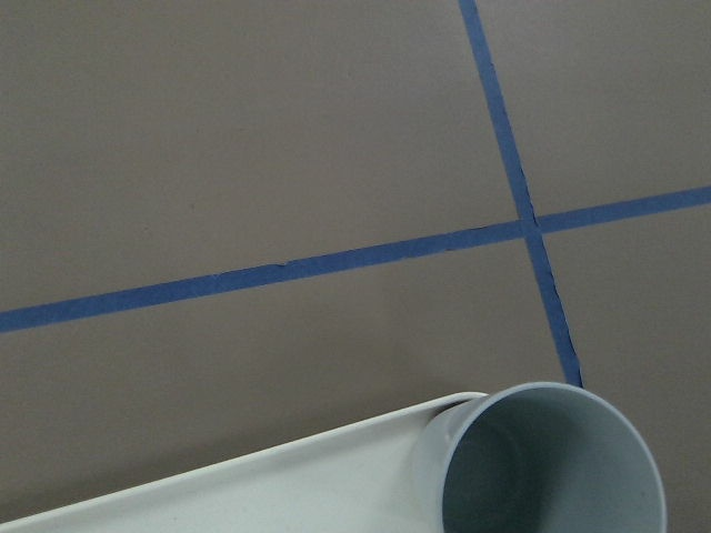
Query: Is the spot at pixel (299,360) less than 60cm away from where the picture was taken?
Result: Yes.
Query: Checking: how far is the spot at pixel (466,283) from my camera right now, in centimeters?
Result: About 26.8cm.
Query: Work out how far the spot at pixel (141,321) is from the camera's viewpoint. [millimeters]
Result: About 247mm.
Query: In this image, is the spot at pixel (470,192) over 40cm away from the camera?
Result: No.
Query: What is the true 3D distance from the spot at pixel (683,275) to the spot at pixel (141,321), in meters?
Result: About 0.285m.
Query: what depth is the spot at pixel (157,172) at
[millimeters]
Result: About 264mm.
